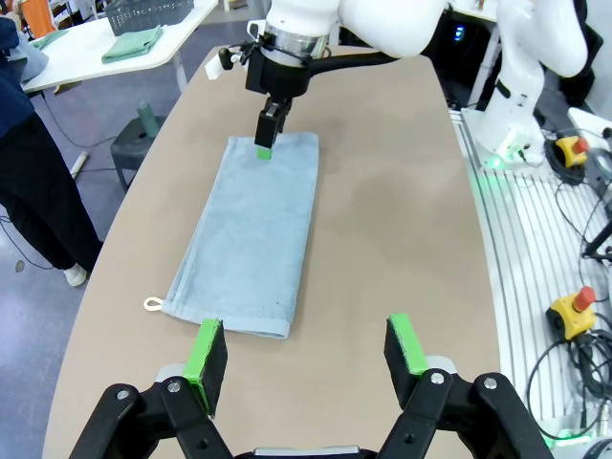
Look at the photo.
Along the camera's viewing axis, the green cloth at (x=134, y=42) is 887 mm out.
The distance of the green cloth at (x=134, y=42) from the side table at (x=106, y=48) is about 175 mm.
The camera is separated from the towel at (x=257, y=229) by 508 mm.
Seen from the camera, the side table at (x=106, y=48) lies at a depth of 952 mm.
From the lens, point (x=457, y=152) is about 604 mm away.
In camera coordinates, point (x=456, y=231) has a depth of 504 mm.
